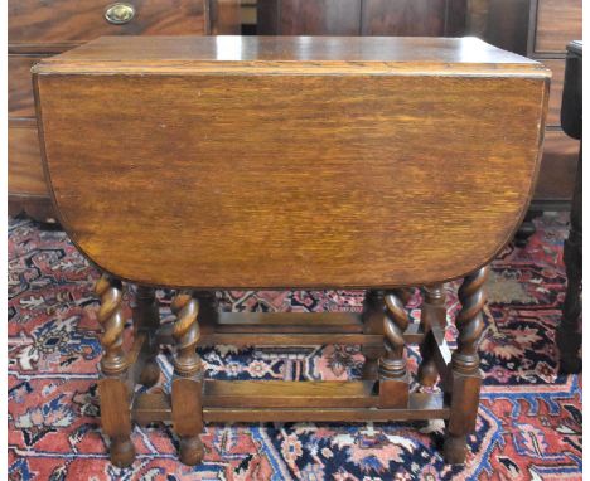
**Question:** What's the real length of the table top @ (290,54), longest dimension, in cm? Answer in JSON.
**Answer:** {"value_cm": 86.1}

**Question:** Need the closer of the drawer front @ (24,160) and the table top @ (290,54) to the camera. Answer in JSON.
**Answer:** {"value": "table top"}

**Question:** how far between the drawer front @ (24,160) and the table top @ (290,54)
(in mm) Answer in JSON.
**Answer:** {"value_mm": 1323}

